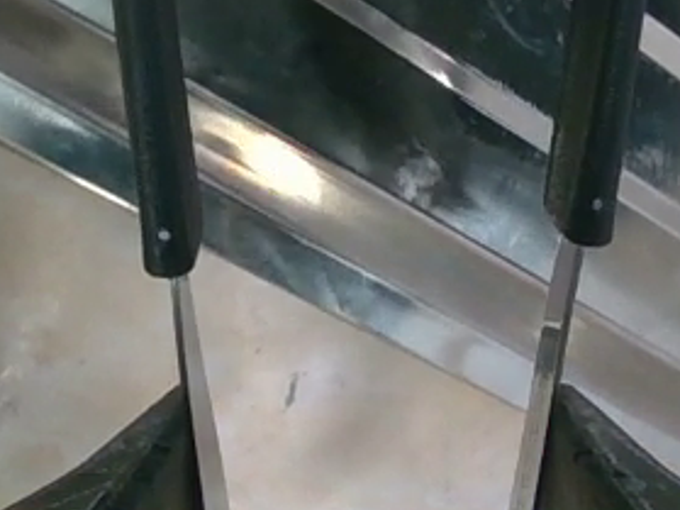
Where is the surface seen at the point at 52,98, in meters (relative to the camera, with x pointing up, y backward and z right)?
(0.023, -0.156, -0.041)

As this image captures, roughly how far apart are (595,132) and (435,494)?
0.10m

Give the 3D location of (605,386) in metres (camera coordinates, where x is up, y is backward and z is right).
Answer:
(-0.025, -0.198, 0.051)

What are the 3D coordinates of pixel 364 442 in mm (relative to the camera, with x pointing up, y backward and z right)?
(-36, -204, 5)

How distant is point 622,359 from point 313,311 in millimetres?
60

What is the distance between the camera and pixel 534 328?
19.3 centimetres

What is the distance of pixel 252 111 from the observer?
170 millimetres

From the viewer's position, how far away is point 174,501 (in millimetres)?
118

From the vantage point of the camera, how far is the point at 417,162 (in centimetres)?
17.7

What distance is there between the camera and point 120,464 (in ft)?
0.37

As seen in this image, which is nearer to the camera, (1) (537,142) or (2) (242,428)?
(1) (537,142)

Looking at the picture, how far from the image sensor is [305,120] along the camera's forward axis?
0.17 m

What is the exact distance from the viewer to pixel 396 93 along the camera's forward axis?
0.17 meters

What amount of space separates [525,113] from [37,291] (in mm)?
87

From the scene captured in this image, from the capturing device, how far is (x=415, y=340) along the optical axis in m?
0.18

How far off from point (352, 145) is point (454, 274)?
3.0 cm

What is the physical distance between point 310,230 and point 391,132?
0.02m

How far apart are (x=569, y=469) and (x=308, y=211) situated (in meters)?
0.07

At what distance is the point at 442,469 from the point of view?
0.21 metres
